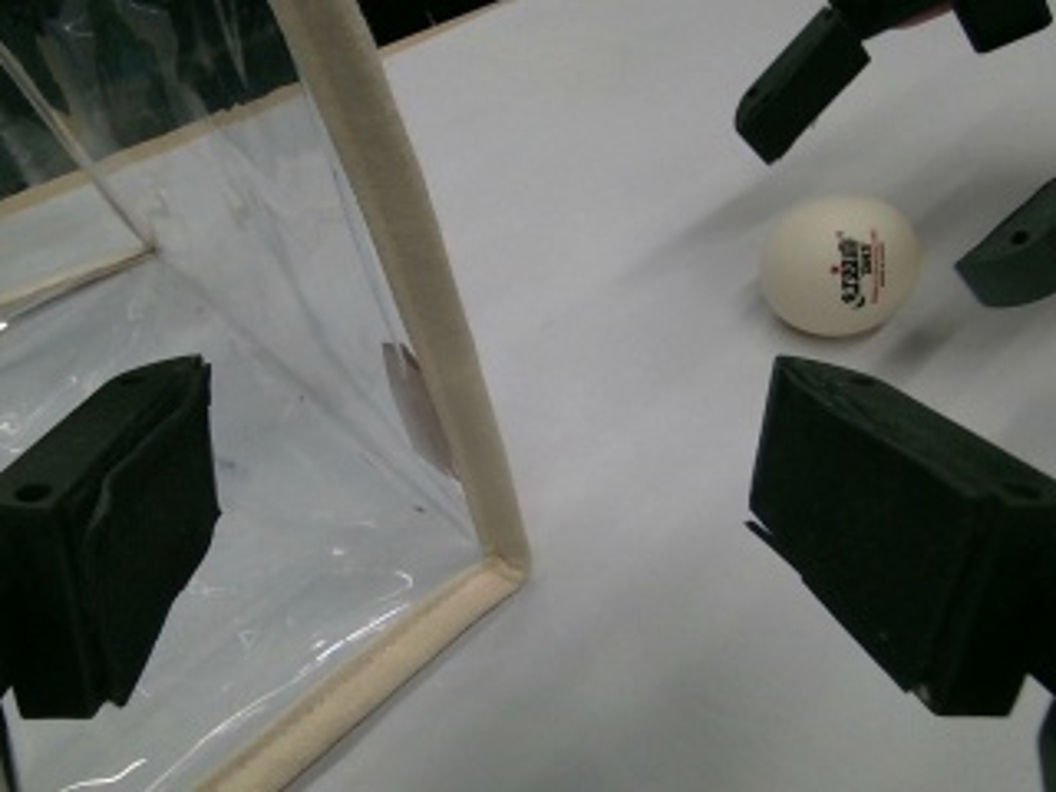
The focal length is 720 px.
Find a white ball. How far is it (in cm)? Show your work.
Pixel: (839, 265)
Endpoints: (841, 196), (841, 334)
Span in the image = 334 - 196 = 138 px
Actual span ~ 3.8 cm
Depth = focal length * actual span / span in the image = 720 * 3.8 / 138 = 19.8 cm
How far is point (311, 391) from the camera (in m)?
0.234
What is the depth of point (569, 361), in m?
0.225
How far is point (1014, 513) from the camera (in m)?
0.066
